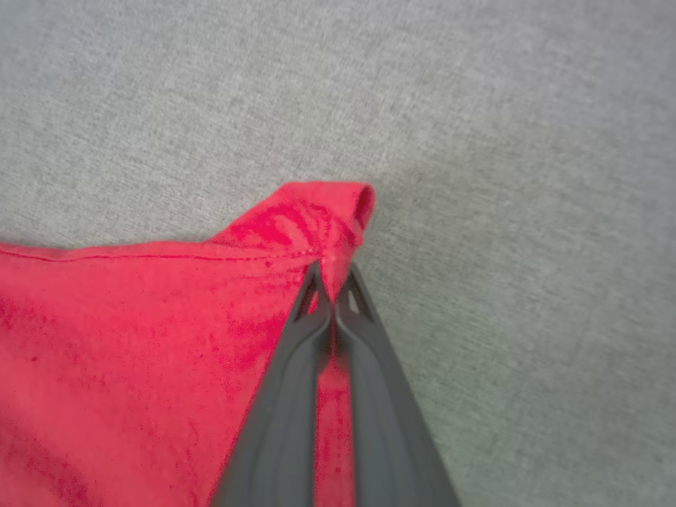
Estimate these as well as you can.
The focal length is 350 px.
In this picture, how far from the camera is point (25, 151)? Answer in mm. Looks like 142 mm.
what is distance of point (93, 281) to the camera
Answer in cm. Its depth is about 13.3 cm.
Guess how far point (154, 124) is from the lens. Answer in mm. Maybe 137 mm.
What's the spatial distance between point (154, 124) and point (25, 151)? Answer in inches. The distance is about 2.4 in.
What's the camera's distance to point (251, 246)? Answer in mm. That's 131 mm.
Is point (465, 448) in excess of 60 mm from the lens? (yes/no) yes
